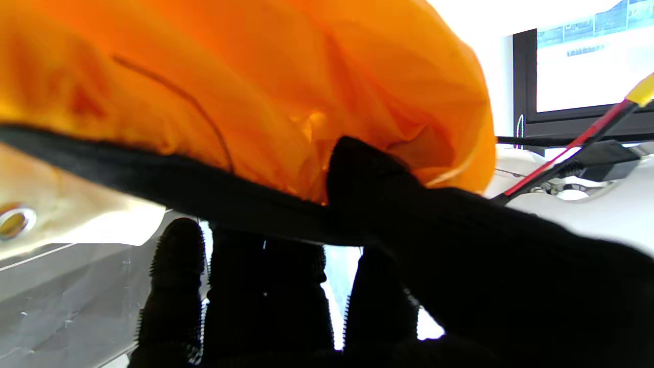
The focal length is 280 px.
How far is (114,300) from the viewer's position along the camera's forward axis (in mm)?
481

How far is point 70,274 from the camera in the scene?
0.43 metres

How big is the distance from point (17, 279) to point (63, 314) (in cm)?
8.2

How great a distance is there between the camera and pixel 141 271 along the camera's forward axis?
0.52 m

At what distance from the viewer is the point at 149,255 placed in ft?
1.74

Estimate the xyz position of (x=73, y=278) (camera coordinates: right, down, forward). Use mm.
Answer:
(-386, 151, 437)

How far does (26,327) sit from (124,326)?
0.445ft

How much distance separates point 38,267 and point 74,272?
46 millimetres

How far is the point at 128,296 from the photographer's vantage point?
1.636 ft

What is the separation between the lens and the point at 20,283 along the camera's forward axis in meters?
0.39

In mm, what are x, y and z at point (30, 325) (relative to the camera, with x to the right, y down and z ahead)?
(-414, 204, 393)

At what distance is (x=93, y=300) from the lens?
45.5 cm

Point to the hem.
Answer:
[179,189]

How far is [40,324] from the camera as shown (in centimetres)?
40.1
